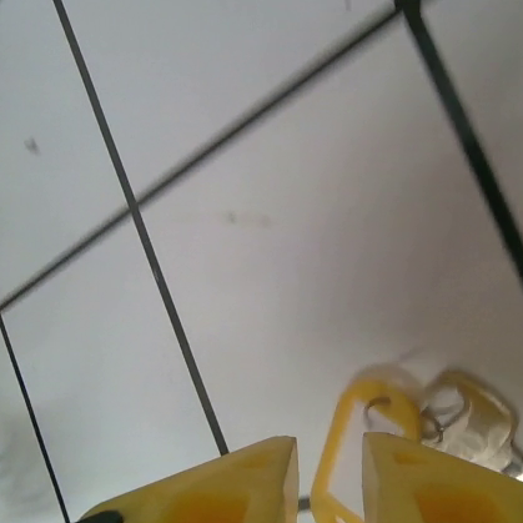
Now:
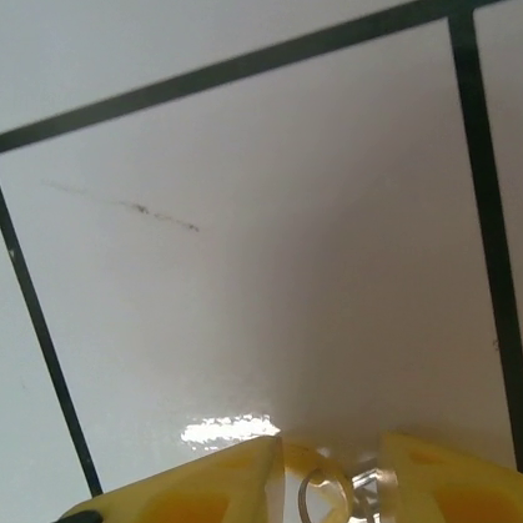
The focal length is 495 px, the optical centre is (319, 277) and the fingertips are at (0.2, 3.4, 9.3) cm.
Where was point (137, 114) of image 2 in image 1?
[222, 148]
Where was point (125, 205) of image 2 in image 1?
[221, 219]
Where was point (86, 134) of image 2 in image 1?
[192, 173]
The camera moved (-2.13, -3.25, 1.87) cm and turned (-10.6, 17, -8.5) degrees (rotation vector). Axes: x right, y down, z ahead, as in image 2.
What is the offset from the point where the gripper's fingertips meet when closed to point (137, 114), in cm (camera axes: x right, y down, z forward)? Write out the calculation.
In image 1: (222, 148)
Lens distortion: small
Corrected for the turn = (222, 148) rotated by (10.6, -17, 8.5) degrees = (73, -6)
Shift in y = -6 - 114 = -120 px
Pixels from centre = -6 - 277 = -283 px
Depth = (focal length * move down - pixels from centre * move ahead) / shift = (495 * (-3.25) - (-283) * 1.87) / (-120) = (-1608.75 - (-529.21)) / (-120) = -1079.54 / (-120) = 9.0 cm
Right of the camera = (x - centre x) * depth / focal length = (137 - 319) * 9.0 / 495 = -3.3 cm
Down from the camera = (y - centre y) * depth / focal length = (114 - 277) * 9.0 / 495 = -3.0 cm
From the fingertips = (right, down, depth) - fingertips = (-3.3, -3.0, 9.0) - (0.2, 3.4, 9.3) = (-3.5, -6.4, -0.3) cm
Would the fingertips close on that exact spot? no
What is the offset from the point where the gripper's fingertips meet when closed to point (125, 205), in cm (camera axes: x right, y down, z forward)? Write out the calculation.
In image 1: (221, 219)
Lens distortion: small
Corrected for the turn = (221, 219) rotated by (10.6, -17, 8.5) degrees = (64, 82)
Shift in y = 82 - 205 = -123 px
Pixels from centre = 82 - 277 = -195 px
Depth = (focal length * move down - pixels from centre * move ahead) / shift = (495 * (-3.25) - (-195) * 1.87) / (-123) = (-1608.75 - (-364.65)) / (-123) = -1244.1 / (-123) = 10.1 cm
Right of the camera = (x - centre x) * depth / focal length = (125 - 319) * 10.1 / 495 = -4.0 cm
Down from the camera = (y - centre y) * depth / focal length = (205 - 277) * 10.1 / 495 = -1.5 cm
From the fingertips = (right, down, depth) - fingertips = (-4.0, -1.5, 10.1) - (0.2, 3.4, 9.3) = (-4.2, -4.9, 0.8) cm
Would the fingertips close on that exact spot? no
